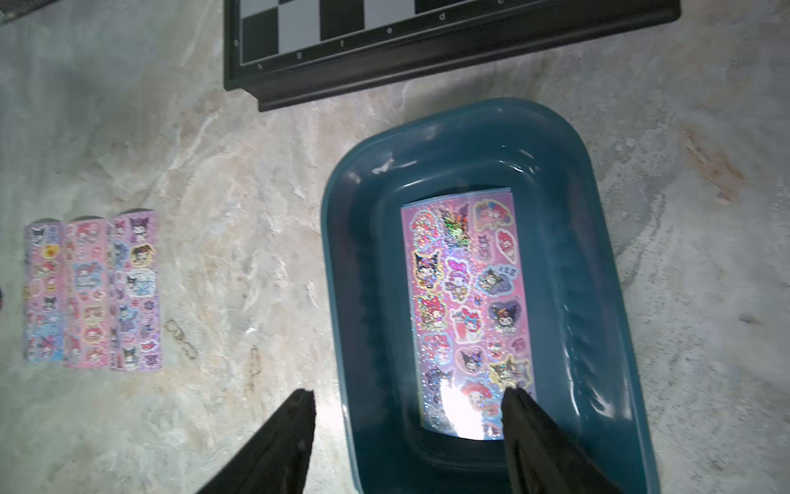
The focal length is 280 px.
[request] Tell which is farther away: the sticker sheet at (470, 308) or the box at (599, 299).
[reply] The more distant is the sticker sheet.
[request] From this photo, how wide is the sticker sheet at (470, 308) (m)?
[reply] Around 0.086 m, I'd say.
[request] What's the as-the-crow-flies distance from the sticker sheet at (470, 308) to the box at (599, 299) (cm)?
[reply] That's roughly 8.2 cm.
